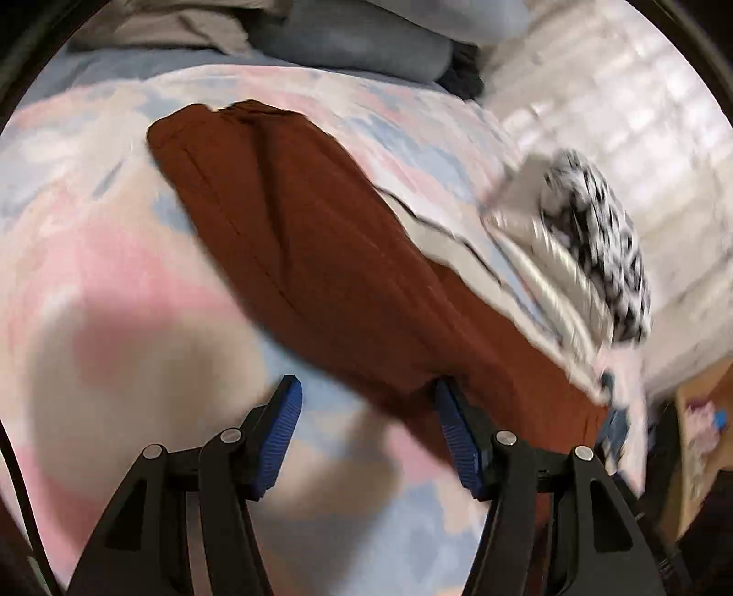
Q: Can you estimate how far the spot at x=455, y=342 is from the spot at x=570, y=195?
A) 12 centimeters
B) 29 centimeters
C) 8 centimeters
D) 18 centimeters
A: B
Q: which one is more distant the spot at x=570, y=195 or the spot at x=455, y=342
A) the spot at x=455, y=342
B) the spot at x=570, y=195
A: B
Q: From this vantage point, how far off is the spot at x=179, y=311?
A) 9 centimeters
B) 5 centimeters
A: A
Q: Using depth, how far is the spot at x=260, y=417 from the spot at x=262, y=156?
A) 102 centimeters
B) 51 centimeters
C) 13 centimeters
D) 25 centimeters
A: C
Q: The spot at x=444, y=330: less than 5.8 centimeters from camera?
A) Yes
B) No
A: B
Q: What is the distance between the camera and the spot at x=451, y=342?
A) 7 centimeters
B) 12 centimeters
A: B
Q: Who's closer to the camera, the spot at x=260, y=417 or the spot at x=262, y=156?
A) the spot at x=262, y=156
B) the spot at x=260, y=417
A: B
